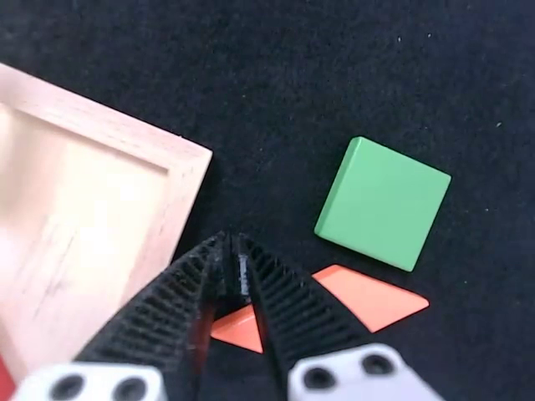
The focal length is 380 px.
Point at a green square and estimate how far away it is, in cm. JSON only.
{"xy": [385, 196], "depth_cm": 12.7}
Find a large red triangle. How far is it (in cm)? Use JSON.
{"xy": [376, 301], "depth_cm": 13.0}
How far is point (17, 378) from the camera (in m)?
0.12
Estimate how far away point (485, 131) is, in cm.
13.9
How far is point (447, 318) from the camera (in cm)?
14.3
